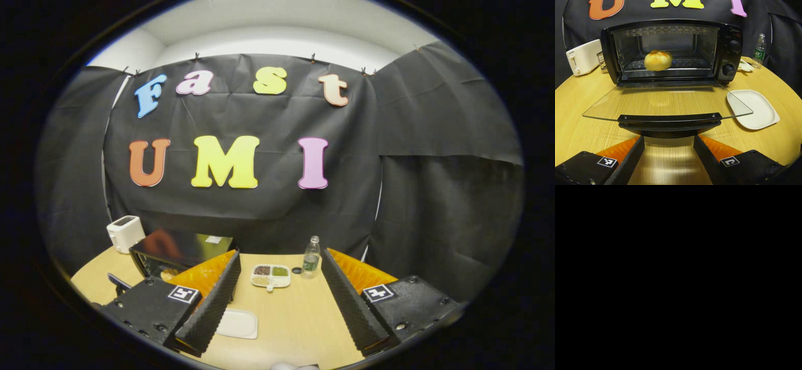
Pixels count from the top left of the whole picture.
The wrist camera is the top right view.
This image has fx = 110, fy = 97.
Would the round golden bun @ (658, 60) make it through a 1 in-wide passage?
(1) Yes
(2) No
Answer: 2
Depth estimate for the empty white plate @ (754, 109), please.
(1) 7.5 in
(2) 16.4 in
Answer: 1
Between the round golden bun @ (658, 60) and the black handle @ (669, 121), which is at greater depth?
(1) the black handle
(2) the round golden bun
Answer: 2
